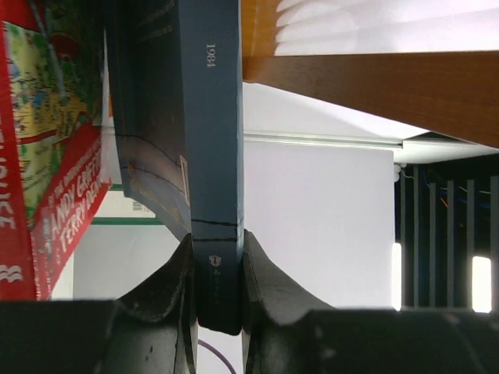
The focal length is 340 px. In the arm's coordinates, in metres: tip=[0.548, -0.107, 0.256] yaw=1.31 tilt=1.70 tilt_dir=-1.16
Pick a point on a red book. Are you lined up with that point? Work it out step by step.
Red book: pixel (24, 54)
Going straight down, the gripper lands at: (65, 246)
Gap right in the image ~ 0.030 m, after correcting for the viewing angle (in raw pixels, the point is left of the landing spot)
Gap up in the image ~ -0.069 m, after correcting for the viewing angle (in raw pixels, the point is above the landing spot)
Image right, in the arm's axes = (cos(yaw), sin(yaw)) = (cos(1.31), sin(1.31)) = (0.258, 0.966)
Image up, in the arm's axes = (-sin(yaw), cos(yaw)) = (-0.966, 0.258)
Move = gap right * image right + gap up * image up = 0.030 * (0.258, 0.966) + (-0.069) * (-0.966, 0.258) = (0.074, 0.011) m
Goal = tip + move = (0.548, -0.107) + (0.074, 0.011) = (0.622, -0.096) m
Length of the move = sqrt(0.074**2 + 0.011**2) = 0.075 m
Lined up (within 0.02 m)? 0.075 >= 0.02, so no
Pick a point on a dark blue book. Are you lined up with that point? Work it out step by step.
Dark blue book: pixel (154, 95)
Going straight down, the gripper lands at: (65, 246)
Gap right in the image ~ -0.012 m, after correcting for the viewing angle (in raw pixels, the point is right of the landing spot)
Gap up in the image ~ -0.060 m, after correcting for the viewing angle (in raw pixels, the point is above the landing spot)
Image right, in the arm's axes = (cos(yaw), sin(yaw)) = (cos(1.31), sin(1.31)) = (0.258, 0.966)
Image up, in the arm's axes = (-sin(yaw), cos(yaw)) = (-0.966, 0.258)
Move = gap right * image right + gap up * image up = -0.012 * (0.258, 0.966) + (-0.060) * (-0.966, 0.258) = (0.055, -0.027) m
Goal = tip + move = (0.548, -0.107) + (0.055, -0.027) = (0.603, -0.134) m
Length of the move = sqrt(0.055**2 + (-0.027)**2) = 0.061 m
Lined up (within 0.02 m)? 0.061 >= 0.02, so no
